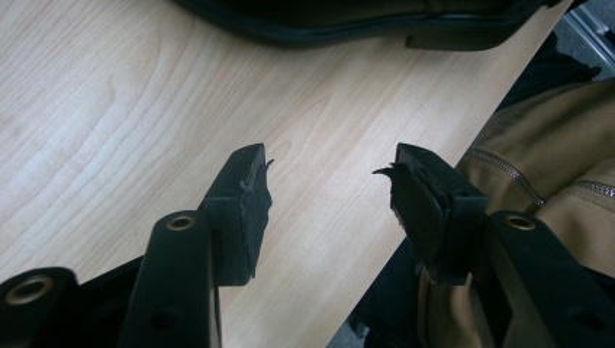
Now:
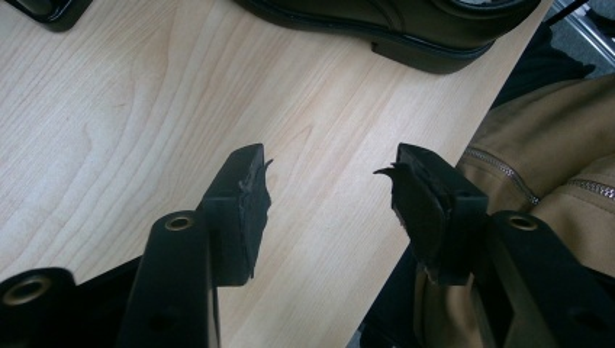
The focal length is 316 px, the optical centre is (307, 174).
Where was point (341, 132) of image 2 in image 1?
[347, 119]
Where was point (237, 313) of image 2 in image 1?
hidden
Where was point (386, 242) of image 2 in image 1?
[387, 234]
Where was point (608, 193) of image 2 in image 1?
[613, 194]
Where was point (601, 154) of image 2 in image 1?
[607, 157]
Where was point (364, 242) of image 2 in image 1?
[365, 233]
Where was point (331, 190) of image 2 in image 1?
[334, 177]
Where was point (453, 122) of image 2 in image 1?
[459, 117]
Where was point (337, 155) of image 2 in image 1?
[341, 142]
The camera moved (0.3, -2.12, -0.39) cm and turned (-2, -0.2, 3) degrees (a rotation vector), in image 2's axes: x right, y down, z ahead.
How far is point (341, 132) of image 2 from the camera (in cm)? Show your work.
In image 1: (347, 119)
Lens distortion: small
Corrected for the turn = (347, 119) rotated by (2, 0.2, -3) degrees = (345, 105)
Disparity in y = 105 - 132 = -27 px
Pixels from centre = 105 - 174 = -69 px
Depth = (focal length * move down - pixels from centre * move ahead) / disparity = (316 * (-2.12) - (-69) * (-0.39)) / (-27) = (-669.92 - 26.91) / (-27) = -696.83 / (-27) = 25.8 cm
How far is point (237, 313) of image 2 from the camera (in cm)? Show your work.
In image 1: hidden, so can't triangulate
Depth by eye: about 24.7 cm
